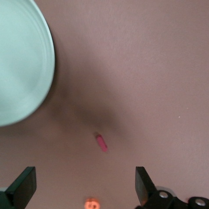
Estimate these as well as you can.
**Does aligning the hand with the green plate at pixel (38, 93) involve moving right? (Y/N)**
N

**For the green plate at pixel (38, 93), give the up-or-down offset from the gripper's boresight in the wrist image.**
2.9 in up in the tool frame.

